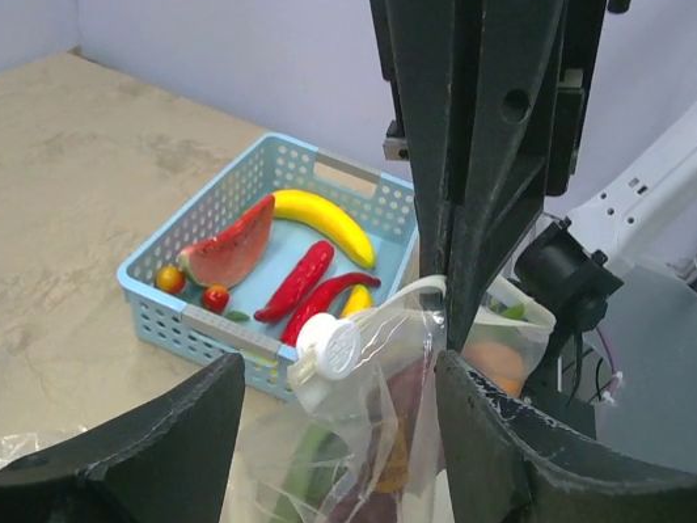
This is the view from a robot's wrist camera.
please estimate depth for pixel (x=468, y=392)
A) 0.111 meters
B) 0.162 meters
A
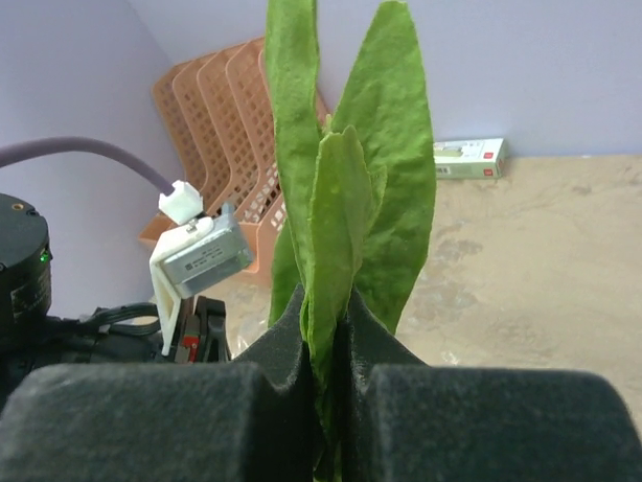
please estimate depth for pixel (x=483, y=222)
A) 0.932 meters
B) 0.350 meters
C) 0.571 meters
C
